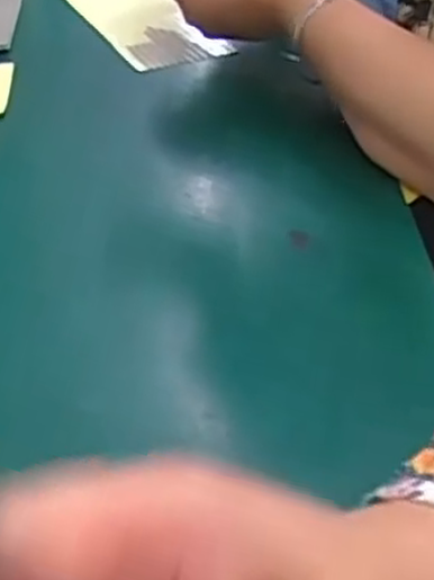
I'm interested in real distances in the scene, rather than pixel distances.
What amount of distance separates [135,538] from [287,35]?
482mm

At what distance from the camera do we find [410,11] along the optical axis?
0.726 meters

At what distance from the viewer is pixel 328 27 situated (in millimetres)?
533

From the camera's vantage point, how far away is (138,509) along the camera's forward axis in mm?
181

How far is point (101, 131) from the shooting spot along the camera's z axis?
0.640 meters

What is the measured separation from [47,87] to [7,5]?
190 mm

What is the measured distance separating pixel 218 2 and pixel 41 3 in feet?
0.801

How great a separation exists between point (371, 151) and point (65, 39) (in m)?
0.280

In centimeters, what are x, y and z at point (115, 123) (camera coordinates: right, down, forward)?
(-7.5, -12.2, 64.1)

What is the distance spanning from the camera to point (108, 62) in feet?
2.106

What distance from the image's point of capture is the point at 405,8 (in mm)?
732

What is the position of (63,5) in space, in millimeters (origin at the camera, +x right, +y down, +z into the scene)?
(-136, -252, 754)

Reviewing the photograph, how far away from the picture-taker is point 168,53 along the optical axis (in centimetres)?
66.9

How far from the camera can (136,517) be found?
18.0 cm

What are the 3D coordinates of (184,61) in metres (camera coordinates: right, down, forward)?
(-0.024, -0.171, 0.649)

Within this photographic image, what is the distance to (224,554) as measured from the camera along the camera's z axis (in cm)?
18.1
